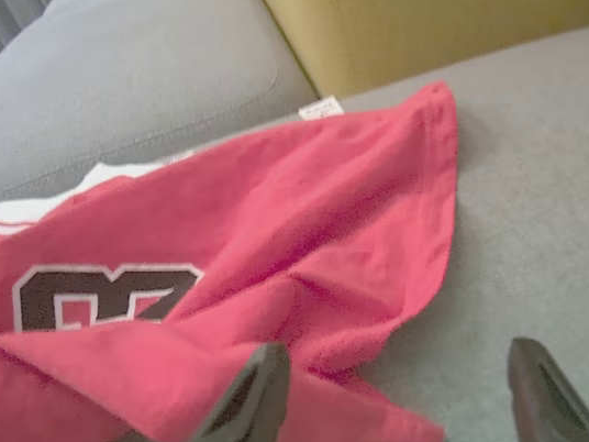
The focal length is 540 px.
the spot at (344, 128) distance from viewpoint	11.4 in
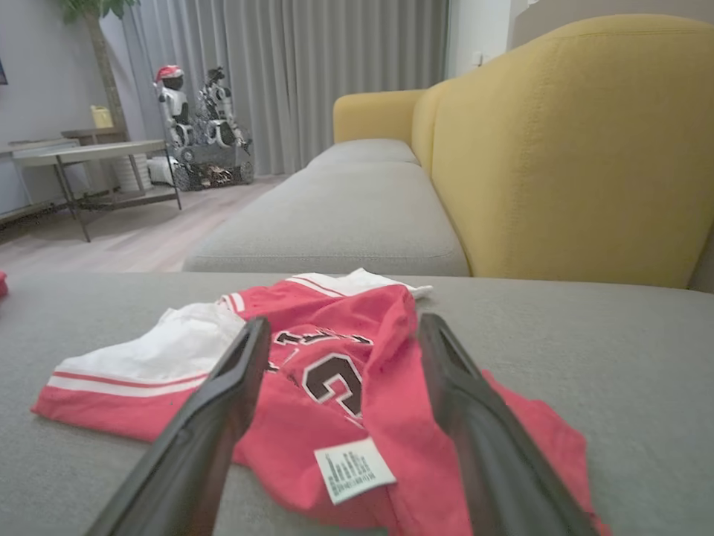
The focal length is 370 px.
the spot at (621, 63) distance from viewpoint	18.6 in
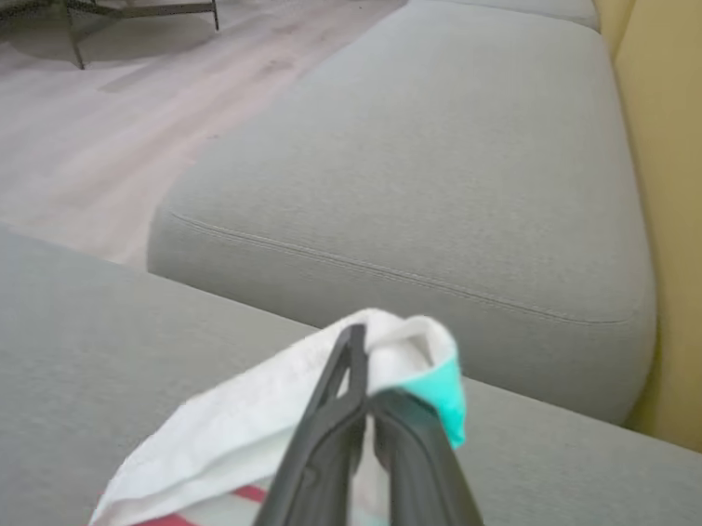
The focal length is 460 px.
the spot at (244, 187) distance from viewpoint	20.0 in
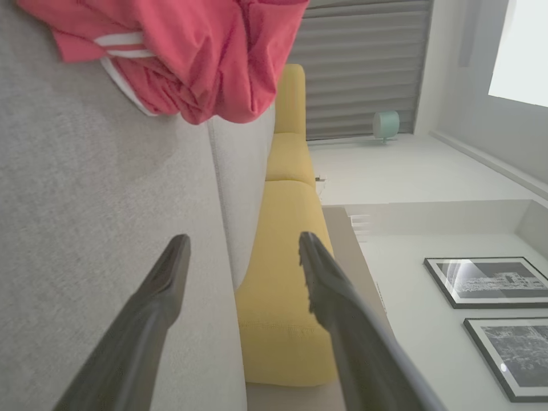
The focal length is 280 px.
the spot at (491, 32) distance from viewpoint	109.0 in
